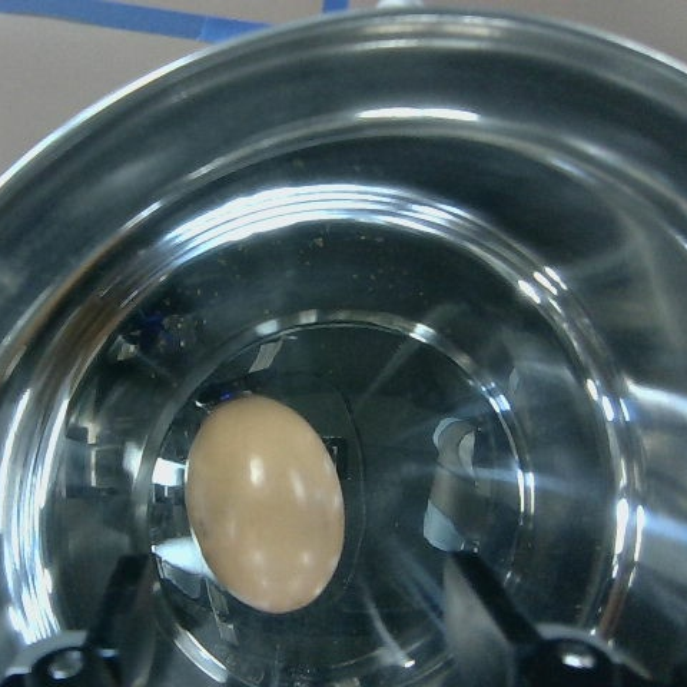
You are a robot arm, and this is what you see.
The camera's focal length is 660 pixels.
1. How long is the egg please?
Somewhere around 6.3 centimetres.
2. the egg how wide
Approximately 4.4 centimetres.
